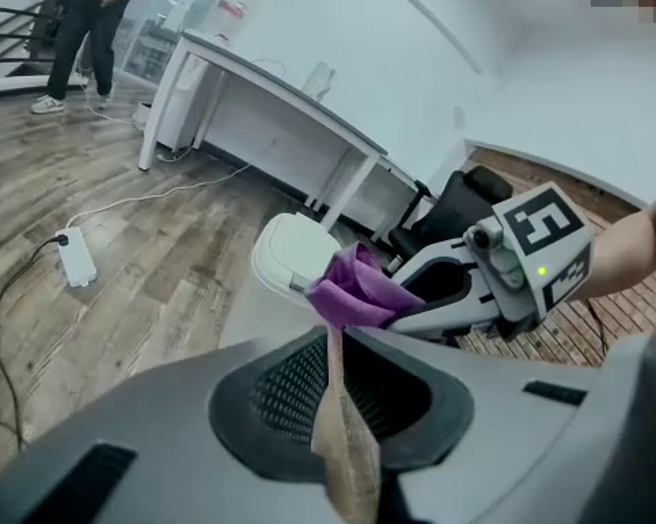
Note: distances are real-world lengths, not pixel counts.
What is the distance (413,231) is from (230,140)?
1.619 meters

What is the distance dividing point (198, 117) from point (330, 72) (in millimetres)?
1073

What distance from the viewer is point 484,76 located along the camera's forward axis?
1201 mm

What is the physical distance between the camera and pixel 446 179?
1733mm

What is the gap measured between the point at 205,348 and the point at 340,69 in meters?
1.894

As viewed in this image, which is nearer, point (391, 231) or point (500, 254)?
point (500, 254)

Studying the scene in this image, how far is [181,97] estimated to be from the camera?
0.924m

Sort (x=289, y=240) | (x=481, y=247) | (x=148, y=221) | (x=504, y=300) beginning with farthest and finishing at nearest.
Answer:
(x=148, y=221), (x=289, y=240), (x=481, y=247), (x=504, y=300)

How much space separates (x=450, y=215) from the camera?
120.8cm

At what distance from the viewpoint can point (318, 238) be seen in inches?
20.79

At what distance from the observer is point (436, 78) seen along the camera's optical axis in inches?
48.66

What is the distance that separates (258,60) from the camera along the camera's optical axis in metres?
1.058

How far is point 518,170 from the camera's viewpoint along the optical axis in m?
1.122

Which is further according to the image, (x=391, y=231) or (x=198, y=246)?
(x=391, y=231)

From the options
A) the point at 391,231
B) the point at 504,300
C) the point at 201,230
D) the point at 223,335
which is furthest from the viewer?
the point at 391,231

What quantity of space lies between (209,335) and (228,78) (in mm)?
1731

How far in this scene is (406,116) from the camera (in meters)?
1.437

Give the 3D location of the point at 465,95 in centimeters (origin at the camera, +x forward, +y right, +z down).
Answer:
(132.7, 131.4, -152.2)

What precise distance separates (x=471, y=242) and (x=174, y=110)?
1.730m

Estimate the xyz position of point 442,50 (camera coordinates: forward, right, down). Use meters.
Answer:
(1.080, 1.016, -1.807)

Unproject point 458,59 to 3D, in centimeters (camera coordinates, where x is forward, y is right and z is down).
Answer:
(111.6, 120.5, -179.4)

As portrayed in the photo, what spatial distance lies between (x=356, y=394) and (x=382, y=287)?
0.096 metres

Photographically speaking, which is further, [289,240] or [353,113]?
[353,113]
